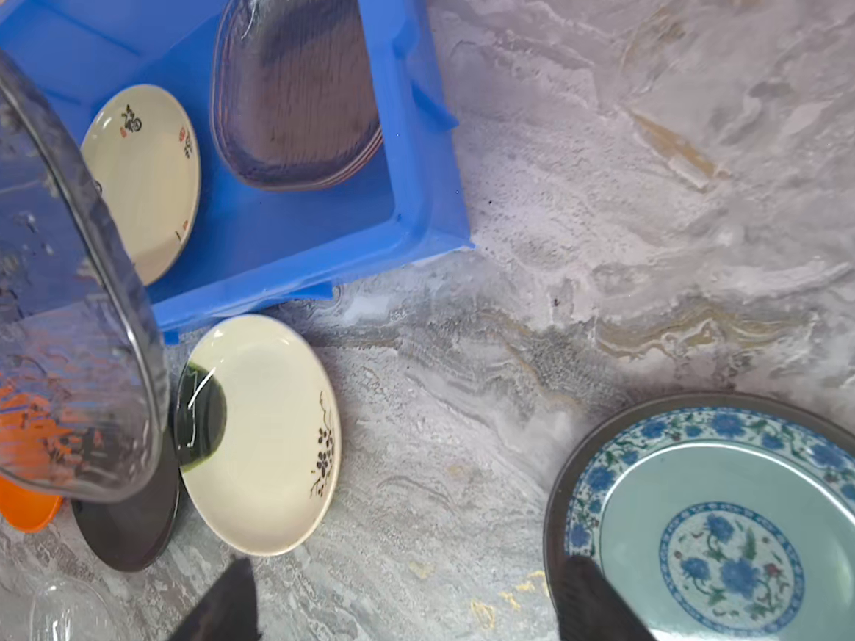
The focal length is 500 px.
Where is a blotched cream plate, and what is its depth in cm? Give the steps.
Position in the image: (139, 144)
Opposite edges: (116, 95), (184, 244)
Size in pixels = √((184 - 116)² + (244 - 95)²) = 164 px
True size ≈ 13.5 cm
Depth = focal length · true size / size in pixels = 500 · 13.5 / 164 = 41.2 cm
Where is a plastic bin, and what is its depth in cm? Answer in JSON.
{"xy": [109, 22], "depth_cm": 36.6}
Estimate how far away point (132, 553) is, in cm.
39.8
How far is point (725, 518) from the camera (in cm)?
22.2
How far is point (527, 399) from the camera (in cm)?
26.8
